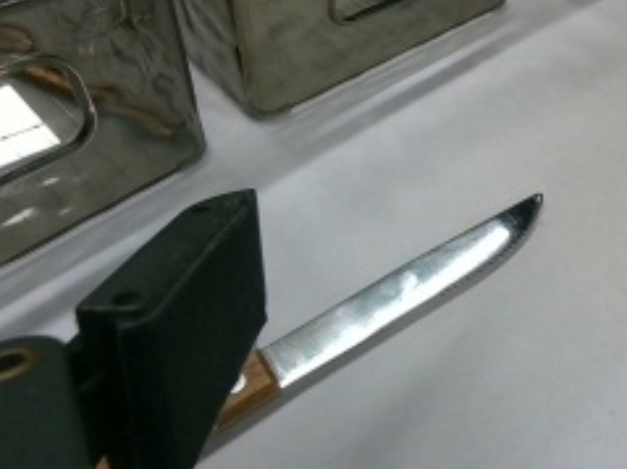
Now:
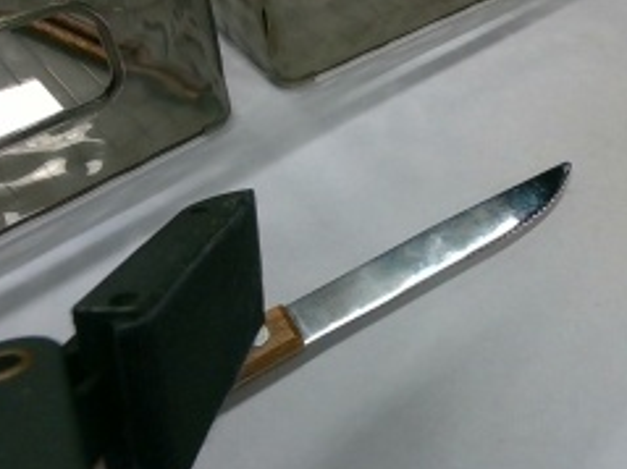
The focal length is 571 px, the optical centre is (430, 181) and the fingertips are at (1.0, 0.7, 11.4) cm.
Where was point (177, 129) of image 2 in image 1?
[152, 167]
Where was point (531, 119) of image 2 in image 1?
[505, 147]
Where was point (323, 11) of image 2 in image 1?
[298, 44]
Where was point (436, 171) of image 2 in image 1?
[412, 204]
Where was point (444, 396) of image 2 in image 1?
[420, 436]
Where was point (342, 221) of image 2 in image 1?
[317, 259]
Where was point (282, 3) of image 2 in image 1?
[255, 40]
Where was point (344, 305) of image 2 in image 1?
[320, 346]
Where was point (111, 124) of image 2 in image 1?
[86, 164]
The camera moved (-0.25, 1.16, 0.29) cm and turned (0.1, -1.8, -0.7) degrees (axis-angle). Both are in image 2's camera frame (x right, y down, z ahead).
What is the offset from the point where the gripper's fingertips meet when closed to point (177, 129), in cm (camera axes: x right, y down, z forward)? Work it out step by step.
Match in image 1: (152, 167)
Lens distortion: small
Without the rotation = (152, 167) rotated by (-0.1, 1.8, 0.7) degrees = (174, 165)
Parallax in y = 165 - 129 = 36 px
Pixels from centre = 165 - 181 = -16 px
Depth = (focal length · move down - pixels from centre · move ahead) / parallax = (571 · 1.16 - (-16) · 0.29) / 36 = (662.36 - (-4.64)) / 36 = 667 / 36 = 18.5 cm
Right of the camera = (x - centre x) · depth / focal length = (177 - 430) · 18.5 / 571 = -8.2 cm
Down from the camera = (y - centre y) · depth / focal length = (129 - 181) · 18.5 / 571 = -1.7 cm
From the fingertips = (right, down, depth) - fingertips = (-8.2, -1.7, 18.5) - (1.0, 0.7, 11.4) = (-9.2, -2.4, 7.1) cm
Between the fingers? no
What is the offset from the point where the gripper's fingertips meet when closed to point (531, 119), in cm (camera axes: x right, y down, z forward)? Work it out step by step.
Match in image 1: (505, 147)
Lens distortion: small
Without the rotation = (505, 147) rotated by (-0.1, 1.8, 0.7) degrees = (524, 149)
Parallax in y = 149 - 119 = 30 px
Pixels from centre = 149 - 181 = -32 px
Depth = (focal length · move down - pixels from centre · move ahead) / parallax = (571 · 1.16 - (-32) · 0.29) / 30 = (662.36 - (-9.28)) / 30 = 671.64 / 30 = 22.4 cm
Right of the camera = (x - centre x) · depth / focal length = (531 - 430) · 22.4 / 571 = 4.0 cm
Down from the camera = (y - centre y) · depth / focal length = (119 - 181) · 22.4 / 571 = -2.4 cm
From the fingertips = (right, down, depth) - fingertips = (4.0, -2.4, 22.4) - (1.0, 0.7, 11.4) = (3.0, -3.1, 11.0) cm
Between the fingers? no
